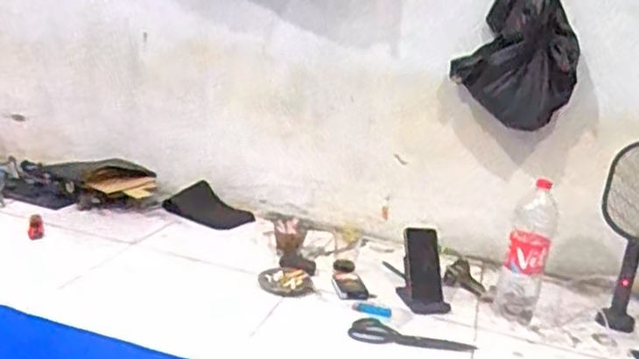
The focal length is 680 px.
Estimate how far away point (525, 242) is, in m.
1.36
